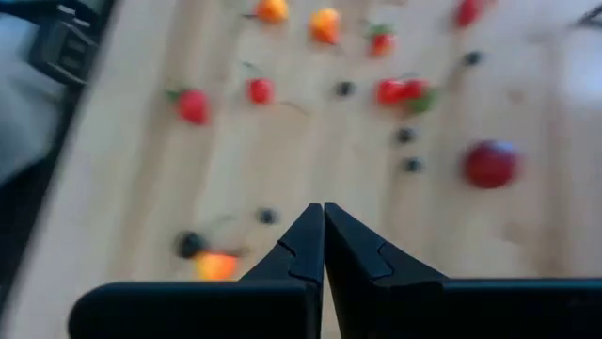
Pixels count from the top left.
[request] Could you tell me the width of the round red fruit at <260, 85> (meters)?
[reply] approx. 0.024 meters
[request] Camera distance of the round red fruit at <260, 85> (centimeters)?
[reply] approx. 30.4 centimeters
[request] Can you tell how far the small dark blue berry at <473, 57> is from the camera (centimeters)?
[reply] approx. 33.4 centimeters
